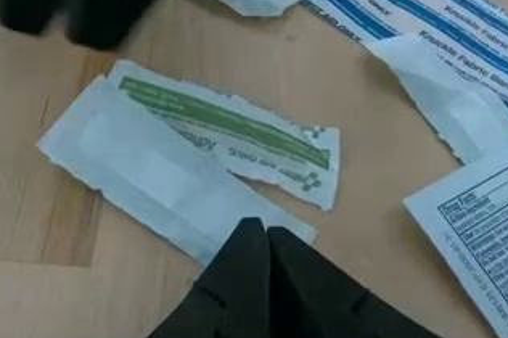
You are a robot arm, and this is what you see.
What is the longest dimension of the green-printed packet?
Approx. 0.060 m
